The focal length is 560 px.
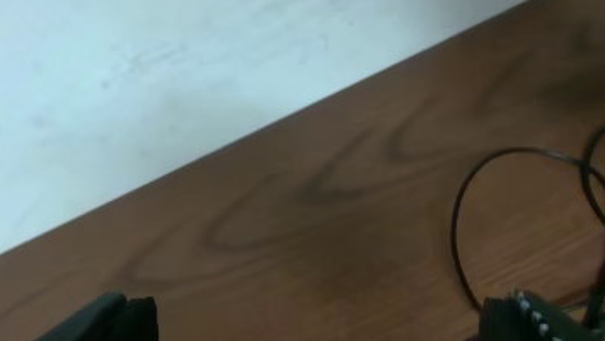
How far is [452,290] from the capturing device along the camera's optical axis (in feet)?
1.535

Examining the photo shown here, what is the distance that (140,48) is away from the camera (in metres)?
0.483

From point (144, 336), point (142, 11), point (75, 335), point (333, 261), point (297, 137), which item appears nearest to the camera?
point (75, 335)

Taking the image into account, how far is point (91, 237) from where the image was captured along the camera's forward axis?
58.7 centimetres

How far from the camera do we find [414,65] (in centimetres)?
61.3

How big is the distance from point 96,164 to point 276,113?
0.193 metres

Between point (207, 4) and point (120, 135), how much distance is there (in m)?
0.162

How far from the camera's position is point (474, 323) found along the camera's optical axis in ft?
1.477

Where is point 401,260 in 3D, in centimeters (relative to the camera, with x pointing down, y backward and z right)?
(7.8, -49.4, 8.7)

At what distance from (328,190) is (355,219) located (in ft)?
0.142

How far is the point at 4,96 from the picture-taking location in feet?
1.533

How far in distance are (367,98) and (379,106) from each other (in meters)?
0.019

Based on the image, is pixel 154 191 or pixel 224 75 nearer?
pixel 224 75

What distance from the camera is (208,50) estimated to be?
51.2 cm

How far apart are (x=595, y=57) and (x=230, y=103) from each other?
1.262 feet

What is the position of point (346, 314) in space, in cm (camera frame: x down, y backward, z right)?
(12.1, -47.9, 3.8)

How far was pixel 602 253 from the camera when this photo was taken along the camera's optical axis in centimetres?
45.5

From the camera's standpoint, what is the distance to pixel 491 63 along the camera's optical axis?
0.589 metres

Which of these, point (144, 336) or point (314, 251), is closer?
point (144, 336)

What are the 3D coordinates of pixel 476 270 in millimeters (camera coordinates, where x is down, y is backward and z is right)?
(84, -473, 148)

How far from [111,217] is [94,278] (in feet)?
0.222

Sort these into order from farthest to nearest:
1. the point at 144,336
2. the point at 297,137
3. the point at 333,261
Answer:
the point at 297,137 → the point at 333,261 → the point at 144,336

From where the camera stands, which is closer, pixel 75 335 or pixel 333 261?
pixel 75 335
